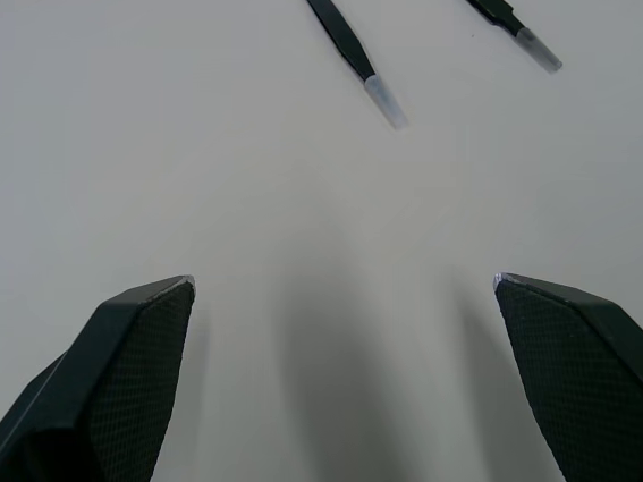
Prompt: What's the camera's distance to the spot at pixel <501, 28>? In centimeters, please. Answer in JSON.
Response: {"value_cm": 17.7}

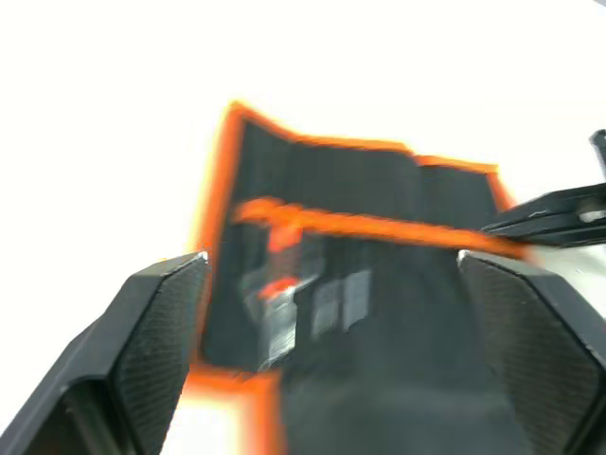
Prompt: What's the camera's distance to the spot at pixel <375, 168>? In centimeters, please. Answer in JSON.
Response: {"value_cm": 25.5}

